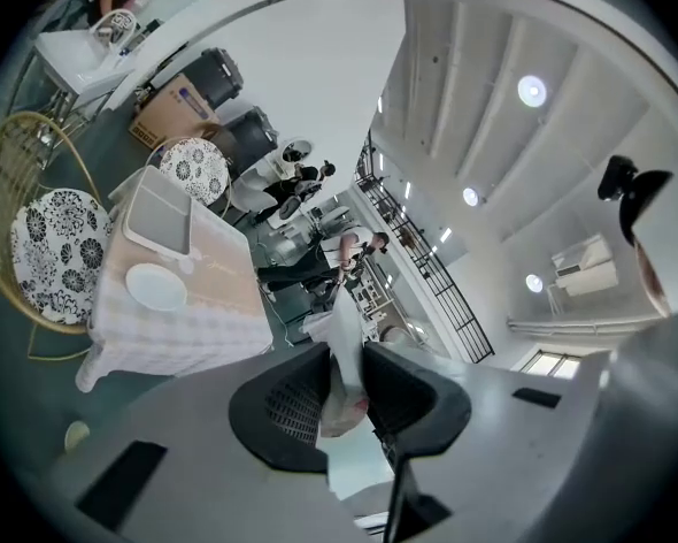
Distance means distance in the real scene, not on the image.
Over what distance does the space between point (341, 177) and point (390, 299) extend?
422.2 centimetres

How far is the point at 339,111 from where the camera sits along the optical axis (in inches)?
91.99

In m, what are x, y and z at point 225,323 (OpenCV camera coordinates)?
(-0.378, 0.179, 0.516)

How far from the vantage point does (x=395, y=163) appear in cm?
641.9

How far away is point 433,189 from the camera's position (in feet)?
19.046

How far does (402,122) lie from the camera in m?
5.440

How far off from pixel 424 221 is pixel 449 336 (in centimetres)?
442.4

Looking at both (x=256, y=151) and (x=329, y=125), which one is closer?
(x=256, y=151)

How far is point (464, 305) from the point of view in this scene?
5.439 meters

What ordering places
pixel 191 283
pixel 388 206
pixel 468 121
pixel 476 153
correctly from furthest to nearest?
pixel 388 206, pixel 476 153, pixel 468 121, pixel 191 283

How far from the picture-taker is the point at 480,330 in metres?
4.944

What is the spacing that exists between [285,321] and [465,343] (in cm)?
624.5

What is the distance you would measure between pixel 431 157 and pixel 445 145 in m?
0.733

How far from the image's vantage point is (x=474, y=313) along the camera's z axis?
17.451 ft

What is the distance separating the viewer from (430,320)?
5347 millimetres

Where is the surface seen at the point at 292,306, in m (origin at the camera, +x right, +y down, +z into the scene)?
(-0.724, 0.550, 2.644)

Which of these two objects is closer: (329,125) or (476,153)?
(329,125)

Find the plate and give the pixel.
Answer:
(158, 288)
